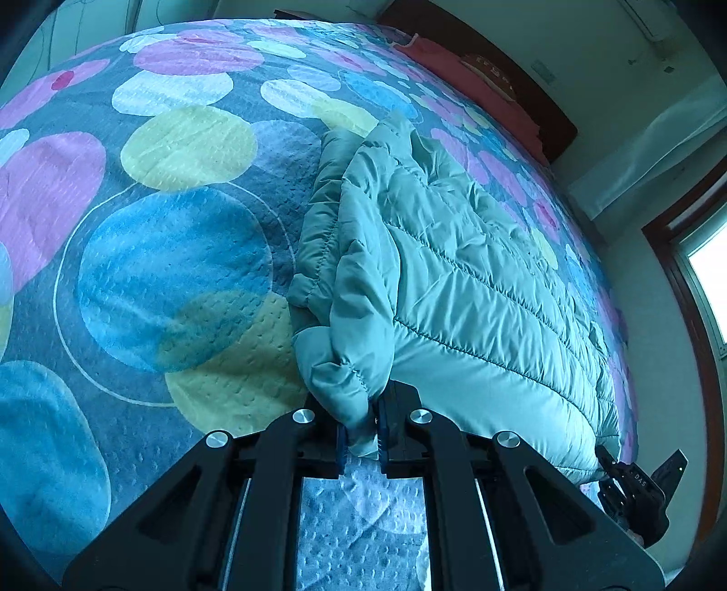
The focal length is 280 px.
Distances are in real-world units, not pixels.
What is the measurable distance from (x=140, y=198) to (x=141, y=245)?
0.114 ft

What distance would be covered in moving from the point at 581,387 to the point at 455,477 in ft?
0.710

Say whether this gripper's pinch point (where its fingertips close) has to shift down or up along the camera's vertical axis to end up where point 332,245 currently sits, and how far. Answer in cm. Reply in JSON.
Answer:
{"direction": "up", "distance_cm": 5.7}

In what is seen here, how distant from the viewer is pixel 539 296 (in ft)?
0.616

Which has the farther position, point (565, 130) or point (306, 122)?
point (565, 130)

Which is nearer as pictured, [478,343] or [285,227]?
[478,343]

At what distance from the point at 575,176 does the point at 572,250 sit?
1187 millimetres

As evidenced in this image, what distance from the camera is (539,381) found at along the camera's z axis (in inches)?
5.95

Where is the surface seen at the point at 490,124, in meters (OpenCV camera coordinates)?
(0.482, -0.648, 0.849)

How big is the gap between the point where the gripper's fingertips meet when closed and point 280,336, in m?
0.044

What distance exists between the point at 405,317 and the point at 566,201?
4.801 ft

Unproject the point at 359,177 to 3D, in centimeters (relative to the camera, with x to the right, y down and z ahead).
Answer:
(-0.3, -6.7, 15.1)

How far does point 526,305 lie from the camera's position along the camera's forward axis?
0.570ft

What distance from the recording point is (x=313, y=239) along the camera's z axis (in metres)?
0.133

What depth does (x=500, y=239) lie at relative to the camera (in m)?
0.205

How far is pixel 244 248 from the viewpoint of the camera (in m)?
0.147

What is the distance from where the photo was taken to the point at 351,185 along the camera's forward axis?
14.6 cm

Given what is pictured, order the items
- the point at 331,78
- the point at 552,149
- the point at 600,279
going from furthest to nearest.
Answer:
the point at 552,149
the point at 600,279
the point at 331,78

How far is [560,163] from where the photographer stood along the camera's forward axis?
4.659 feet

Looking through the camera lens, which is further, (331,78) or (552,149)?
(552,149)

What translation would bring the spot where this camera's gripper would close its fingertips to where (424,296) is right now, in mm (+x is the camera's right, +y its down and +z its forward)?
(31, -34, 9)

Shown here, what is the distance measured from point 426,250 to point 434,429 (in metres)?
0.105

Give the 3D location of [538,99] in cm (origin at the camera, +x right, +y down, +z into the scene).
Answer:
(111.5, -125.0, 120.5)

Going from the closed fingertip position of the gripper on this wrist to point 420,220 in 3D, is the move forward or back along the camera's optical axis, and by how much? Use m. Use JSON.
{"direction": "forward", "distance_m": 0.029}

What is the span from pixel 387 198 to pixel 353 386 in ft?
0.369

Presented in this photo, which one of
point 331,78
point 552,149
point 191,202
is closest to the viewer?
point 191,202

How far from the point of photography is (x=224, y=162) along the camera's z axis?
0.527 feet
